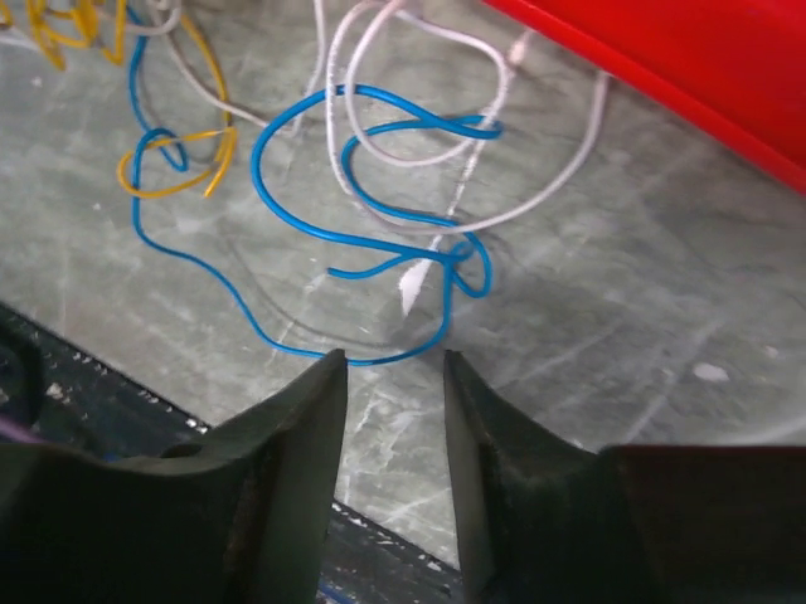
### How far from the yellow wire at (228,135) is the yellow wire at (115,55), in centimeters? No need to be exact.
4 cm

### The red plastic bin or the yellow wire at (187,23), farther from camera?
the yellow wire

